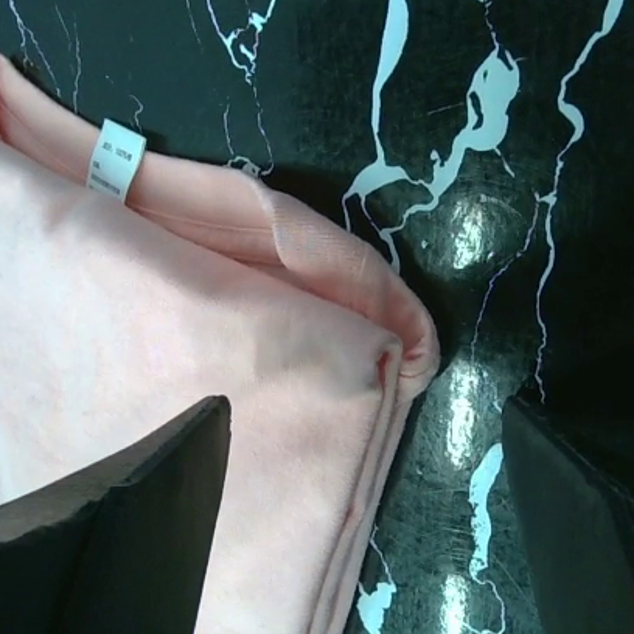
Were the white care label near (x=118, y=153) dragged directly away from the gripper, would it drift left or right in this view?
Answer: left
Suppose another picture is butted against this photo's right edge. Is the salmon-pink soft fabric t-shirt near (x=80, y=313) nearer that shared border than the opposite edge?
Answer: no
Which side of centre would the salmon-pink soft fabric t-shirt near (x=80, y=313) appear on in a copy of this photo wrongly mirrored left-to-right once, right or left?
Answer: right
